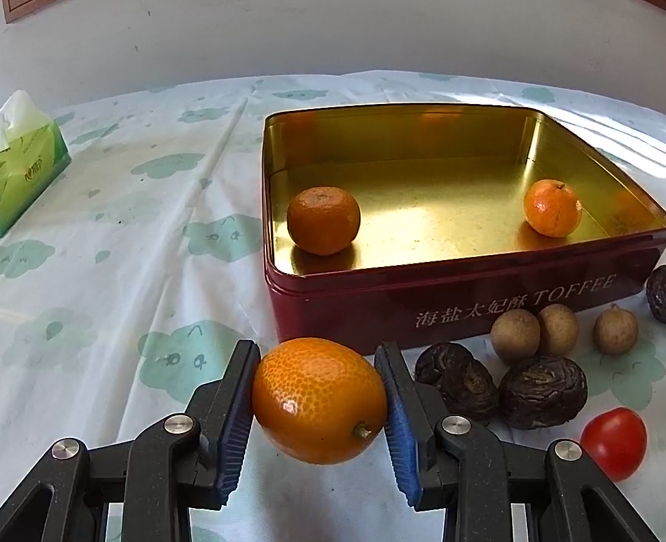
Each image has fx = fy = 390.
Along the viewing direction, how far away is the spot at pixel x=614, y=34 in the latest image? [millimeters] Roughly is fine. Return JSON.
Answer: {"result_mm": 502}
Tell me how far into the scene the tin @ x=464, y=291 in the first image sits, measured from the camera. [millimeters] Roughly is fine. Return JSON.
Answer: {"result_mm": 154}
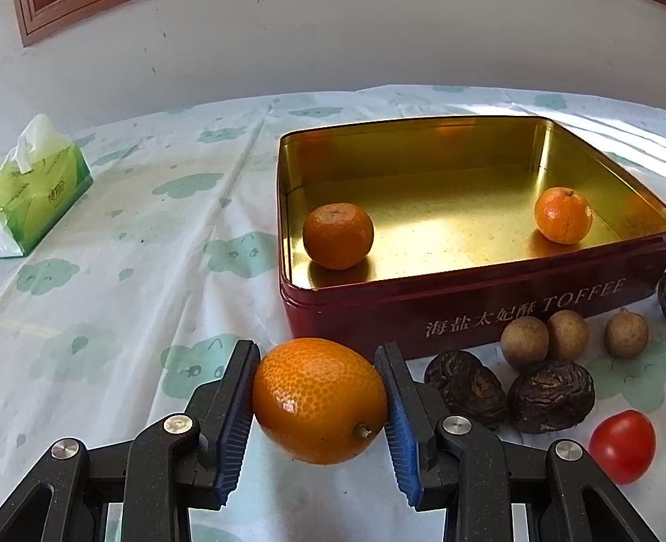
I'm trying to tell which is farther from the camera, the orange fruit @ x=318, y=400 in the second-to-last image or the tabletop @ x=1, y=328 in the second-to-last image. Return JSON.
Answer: {"result": "tabletop"}
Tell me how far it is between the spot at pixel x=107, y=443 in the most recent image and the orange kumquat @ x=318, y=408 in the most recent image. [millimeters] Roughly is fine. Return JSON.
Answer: {"result_mm": 125}
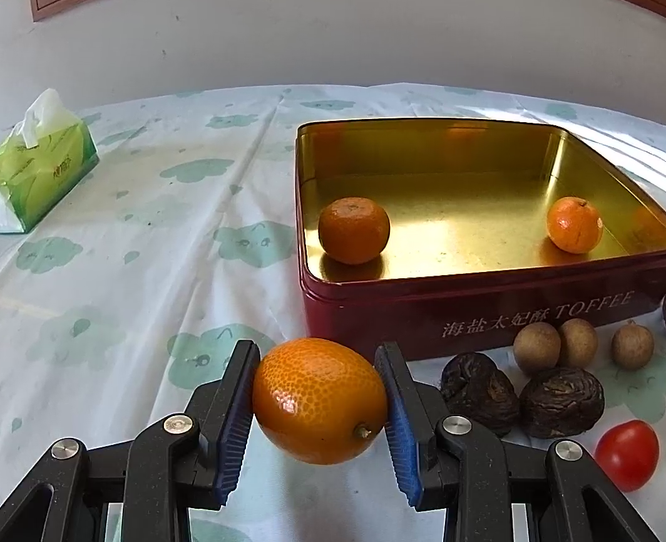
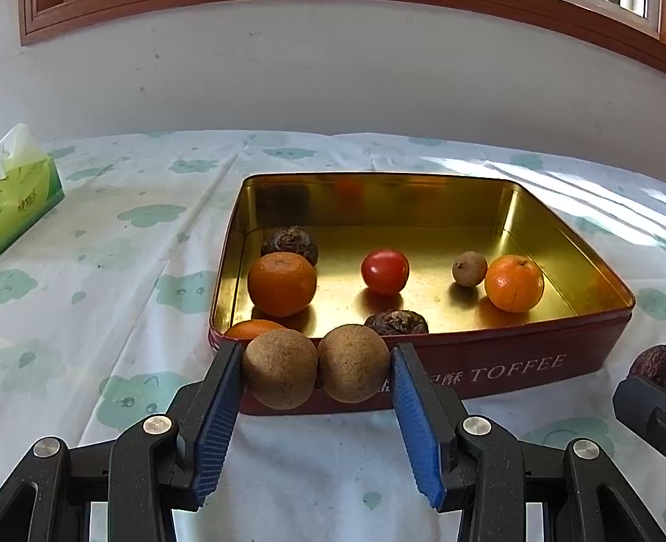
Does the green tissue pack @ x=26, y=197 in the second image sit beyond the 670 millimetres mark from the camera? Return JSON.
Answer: {"result": false}
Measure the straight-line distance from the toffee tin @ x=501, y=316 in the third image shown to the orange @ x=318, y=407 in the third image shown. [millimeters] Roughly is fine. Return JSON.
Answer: {"result_mm": 107}
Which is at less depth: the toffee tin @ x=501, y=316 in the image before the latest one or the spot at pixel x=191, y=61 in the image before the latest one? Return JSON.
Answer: {"result": "toffee tin @ x=501, y=316 in the image before the latest one"}
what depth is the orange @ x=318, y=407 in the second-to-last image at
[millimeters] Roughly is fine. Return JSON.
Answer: {"result_mm": 92}
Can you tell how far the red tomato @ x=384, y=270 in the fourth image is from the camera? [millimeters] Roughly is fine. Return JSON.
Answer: {"result_mm": 241}
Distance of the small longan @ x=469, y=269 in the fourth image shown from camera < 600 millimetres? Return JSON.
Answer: {"result": true}
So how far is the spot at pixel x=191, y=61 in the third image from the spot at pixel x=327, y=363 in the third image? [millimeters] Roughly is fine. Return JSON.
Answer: {"result_mm": 710}
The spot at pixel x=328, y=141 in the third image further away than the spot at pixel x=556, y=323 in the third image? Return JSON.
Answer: {"result": true}
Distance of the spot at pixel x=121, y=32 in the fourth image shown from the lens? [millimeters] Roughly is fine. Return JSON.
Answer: {"result_mm": 554}
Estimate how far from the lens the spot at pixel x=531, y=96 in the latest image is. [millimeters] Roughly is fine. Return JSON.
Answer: {"result_mm": 595}
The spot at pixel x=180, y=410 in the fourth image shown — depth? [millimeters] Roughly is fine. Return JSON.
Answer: {"result_mm": 86}
